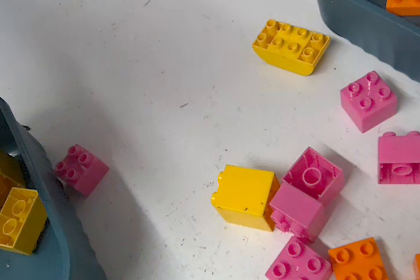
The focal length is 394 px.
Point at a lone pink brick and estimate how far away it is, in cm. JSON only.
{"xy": [82, 169], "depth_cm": 33.9}
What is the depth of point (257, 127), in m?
0.337
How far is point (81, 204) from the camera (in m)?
0.347
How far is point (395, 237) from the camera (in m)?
0.267
